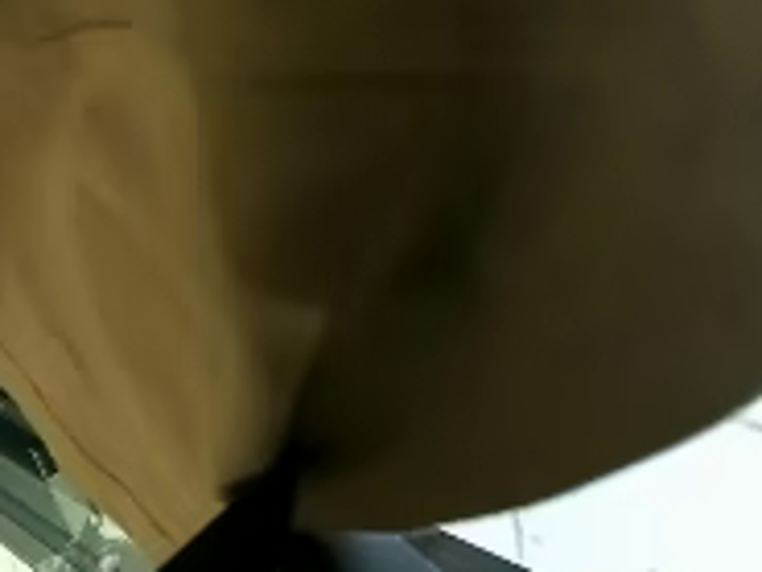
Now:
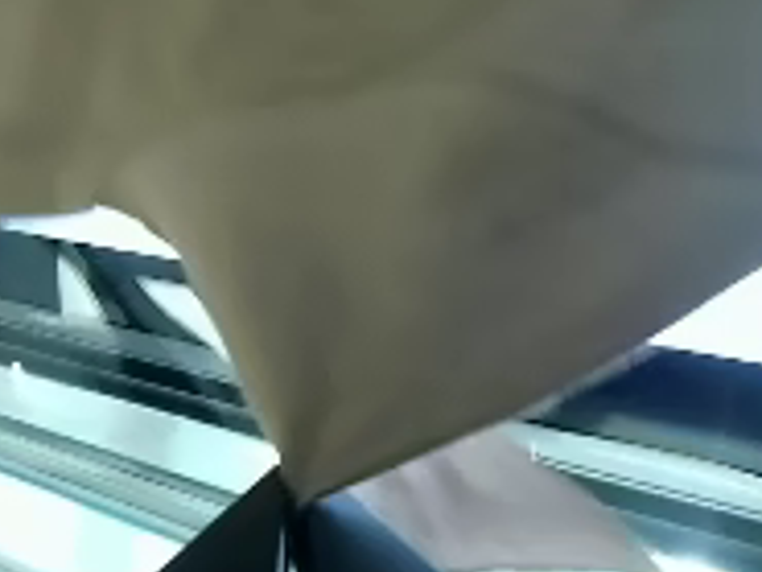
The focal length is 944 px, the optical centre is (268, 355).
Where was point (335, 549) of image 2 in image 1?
on the gripper
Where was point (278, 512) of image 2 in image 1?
on the gripper
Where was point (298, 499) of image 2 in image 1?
on the gripper
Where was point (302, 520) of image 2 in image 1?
on the gripper
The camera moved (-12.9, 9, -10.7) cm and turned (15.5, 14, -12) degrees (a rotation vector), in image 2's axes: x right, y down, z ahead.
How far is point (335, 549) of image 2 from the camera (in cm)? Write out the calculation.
Match in image 1: it moves with the camera, so can't triangulate
Estimated depth ~ 15.7 cm
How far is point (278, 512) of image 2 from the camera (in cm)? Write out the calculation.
Match in image 1: it moves with the camera, so can't triangulate
Estimated depth ~ 16.7 cm
